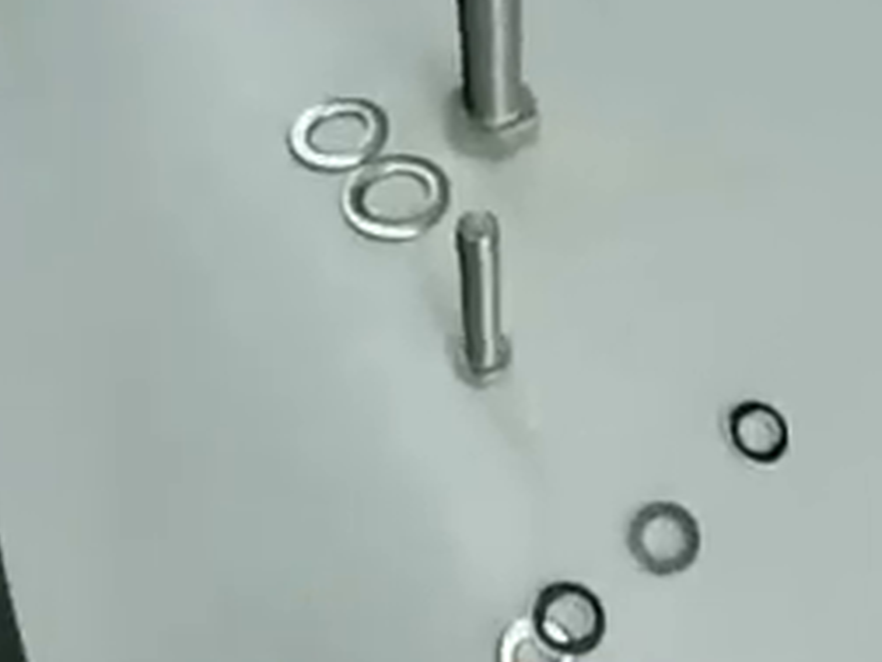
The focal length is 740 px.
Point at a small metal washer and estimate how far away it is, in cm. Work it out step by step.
Pixel: (390, 229)
Opposite edges: (344, 197), (449, 197)
Span in pixels = 449 - 344 = 105 px
Physical span: about 3.5 cm
Distance = focal length * physical span / span in pixels = 740 * 3.5 / 105 = 24.7 cm
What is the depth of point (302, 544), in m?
0.191
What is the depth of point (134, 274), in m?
0.241
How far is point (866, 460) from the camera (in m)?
0.180
